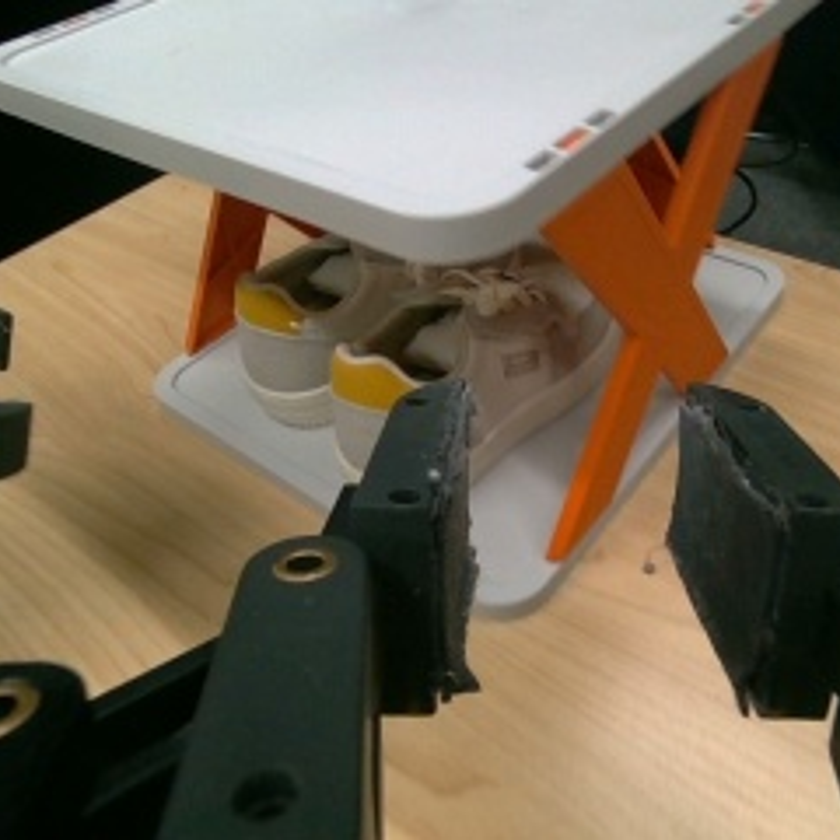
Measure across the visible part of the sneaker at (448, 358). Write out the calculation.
Actual span ≈ 7.7 cm
Endpoints: (403, 298), (513, 443)
Apparent span = √((513 − 403)² + (443 − 298)²) = 182 px
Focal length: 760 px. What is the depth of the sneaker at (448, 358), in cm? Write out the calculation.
Distance = focal length × actual span ÷ apparent span = 760 × 7.7 ÷ 182 = 32.2 cm
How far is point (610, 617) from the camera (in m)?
0.287
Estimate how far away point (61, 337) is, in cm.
43.8
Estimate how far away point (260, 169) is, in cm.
19.0
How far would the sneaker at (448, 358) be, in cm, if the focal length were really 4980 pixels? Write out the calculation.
Distance = focal length × actual span ÷ apparent span = 4980 × 7.7 ÷ 182 = 210.7 cm
